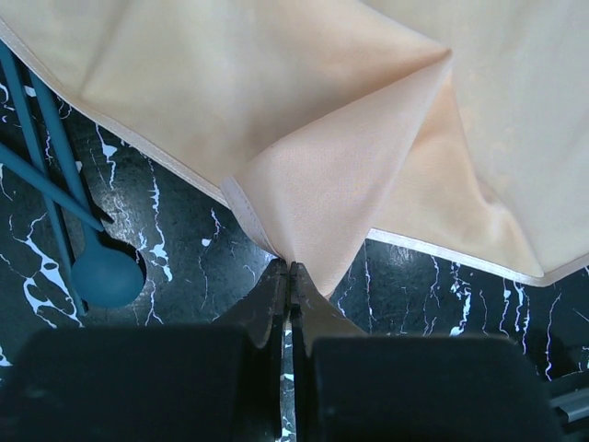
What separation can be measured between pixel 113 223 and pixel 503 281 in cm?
30.8

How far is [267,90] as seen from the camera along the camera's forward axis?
0.23 metres

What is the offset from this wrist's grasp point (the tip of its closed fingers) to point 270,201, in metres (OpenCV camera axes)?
(-0.011, -0.031, 0.033)

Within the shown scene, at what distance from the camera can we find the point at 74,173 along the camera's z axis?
0.698ft

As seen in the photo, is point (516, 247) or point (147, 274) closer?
point (147, 274)

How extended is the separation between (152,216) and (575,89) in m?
0.34

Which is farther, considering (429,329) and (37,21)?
(429,329)

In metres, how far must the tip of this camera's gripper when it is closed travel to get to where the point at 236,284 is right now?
0.11

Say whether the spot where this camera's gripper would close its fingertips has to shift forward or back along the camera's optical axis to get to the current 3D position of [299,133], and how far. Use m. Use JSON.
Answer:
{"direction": "forward", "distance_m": 0.046}

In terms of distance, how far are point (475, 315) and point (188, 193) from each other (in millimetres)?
254

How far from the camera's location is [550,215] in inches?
11.88

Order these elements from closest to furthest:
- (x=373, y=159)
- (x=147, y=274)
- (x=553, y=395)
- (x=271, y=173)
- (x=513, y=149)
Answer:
(x=271, y=173) < (x=373, y=159) < (x=147, y=274) < (x=513, y=149) < (x=553, y=395)

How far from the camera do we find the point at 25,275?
0.22 metres

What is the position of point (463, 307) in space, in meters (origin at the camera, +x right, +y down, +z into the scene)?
(0.141, 0.069, 0.300)

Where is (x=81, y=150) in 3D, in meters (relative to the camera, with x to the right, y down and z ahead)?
(-0.130, -0.045, 0.216)

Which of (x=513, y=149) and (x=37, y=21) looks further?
(x=513, y=149)

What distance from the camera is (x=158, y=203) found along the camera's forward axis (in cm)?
23.1

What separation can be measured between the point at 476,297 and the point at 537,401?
0.30 meters

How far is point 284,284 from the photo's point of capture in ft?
0.38

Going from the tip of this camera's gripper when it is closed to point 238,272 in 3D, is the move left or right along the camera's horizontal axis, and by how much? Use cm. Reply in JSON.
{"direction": "left", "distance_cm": 3.8}

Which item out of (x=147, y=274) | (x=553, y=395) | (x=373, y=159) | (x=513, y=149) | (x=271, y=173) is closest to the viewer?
(x=271, y=173)

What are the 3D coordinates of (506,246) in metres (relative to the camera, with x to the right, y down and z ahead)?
(0.171, 0.018, 0.289)

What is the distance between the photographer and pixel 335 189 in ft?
0.67

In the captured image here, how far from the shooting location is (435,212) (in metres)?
0.27

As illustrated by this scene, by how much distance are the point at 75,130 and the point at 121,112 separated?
0.095 feet

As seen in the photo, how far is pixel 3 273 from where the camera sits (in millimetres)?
218

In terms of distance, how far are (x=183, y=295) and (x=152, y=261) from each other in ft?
0.10
